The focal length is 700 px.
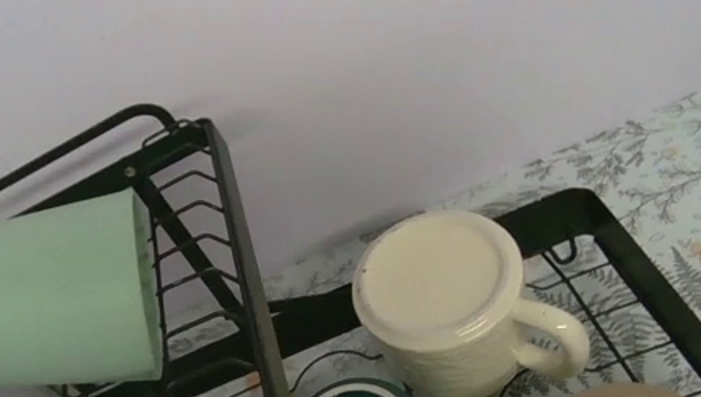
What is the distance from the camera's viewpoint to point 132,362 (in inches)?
10.80

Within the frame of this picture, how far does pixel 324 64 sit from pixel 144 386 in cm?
27.2

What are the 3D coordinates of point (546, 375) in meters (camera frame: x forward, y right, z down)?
(0.428, 0.116, 0.107)

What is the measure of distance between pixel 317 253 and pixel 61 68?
10.72 inches

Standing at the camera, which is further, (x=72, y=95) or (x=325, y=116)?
(x=325, y=116)

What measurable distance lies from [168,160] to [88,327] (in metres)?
0.128

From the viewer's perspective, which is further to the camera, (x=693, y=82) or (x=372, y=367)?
(x=693, y=82)

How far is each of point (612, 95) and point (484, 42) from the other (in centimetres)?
13.1

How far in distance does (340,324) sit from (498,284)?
14.6cm

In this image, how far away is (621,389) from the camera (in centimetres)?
34.5

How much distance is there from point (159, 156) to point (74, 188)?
0.166 feet

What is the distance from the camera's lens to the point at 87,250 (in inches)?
10.69

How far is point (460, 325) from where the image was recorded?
39.3 centimetres

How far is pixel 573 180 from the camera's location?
22.95 inches

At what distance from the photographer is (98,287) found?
26.6 centimetres

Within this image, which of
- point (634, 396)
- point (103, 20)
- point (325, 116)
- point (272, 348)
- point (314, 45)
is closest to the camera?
point (272, 348)

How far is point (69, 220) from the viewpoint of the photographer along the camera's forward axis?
0.284m

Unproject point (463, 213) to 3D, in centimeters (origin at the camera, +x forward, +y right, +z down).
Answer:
(44.7, 6.8, 1.0)

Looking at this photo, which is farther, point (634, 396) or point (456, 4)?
point (456, 4)

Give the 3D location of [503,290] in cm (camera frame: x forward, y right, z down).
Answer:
(40.0, 8.4, 5.2)

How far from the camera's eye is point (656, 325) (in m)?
0.476

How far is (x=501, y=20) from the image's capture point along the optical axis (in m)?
0.513

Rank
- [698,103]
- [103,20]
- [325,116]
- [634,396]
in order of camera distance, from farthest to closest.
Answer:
[698,103] > [325,116] > [103,20] > [634,396]
